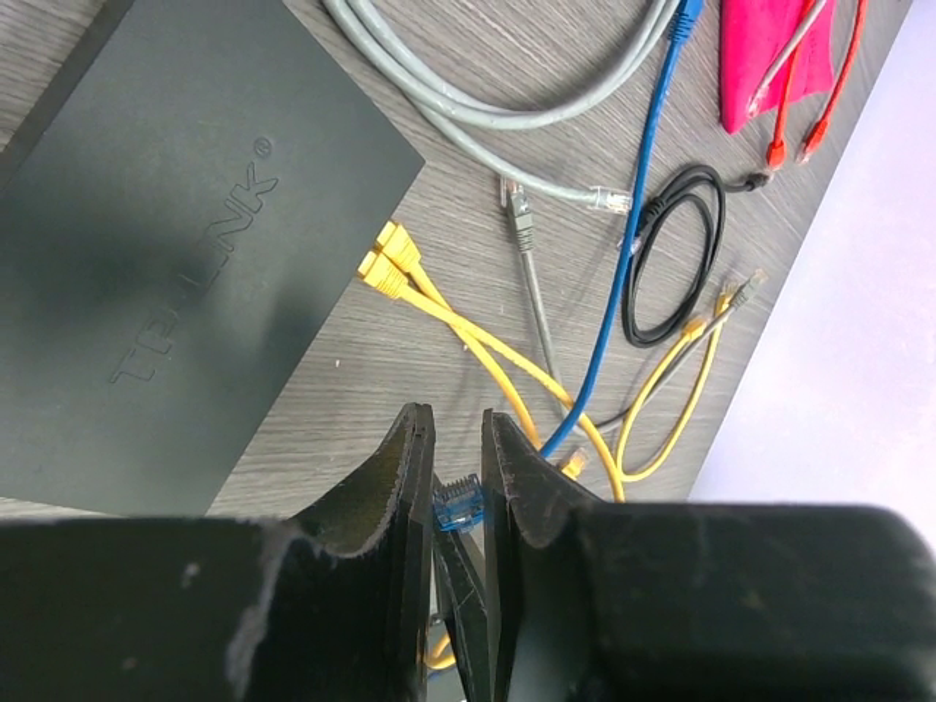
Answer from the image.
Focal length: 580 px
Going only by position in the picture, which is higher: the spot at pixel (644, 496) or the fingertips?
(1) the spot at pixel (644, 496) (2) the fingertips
2
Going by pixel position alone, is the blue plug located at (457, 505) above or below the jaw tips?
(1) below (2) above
1
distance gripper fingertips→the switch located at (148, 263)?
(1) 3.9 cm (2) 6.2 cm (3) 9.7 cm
3
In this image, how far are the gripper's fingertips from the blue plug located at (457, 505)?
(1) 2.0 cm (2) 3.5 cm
1
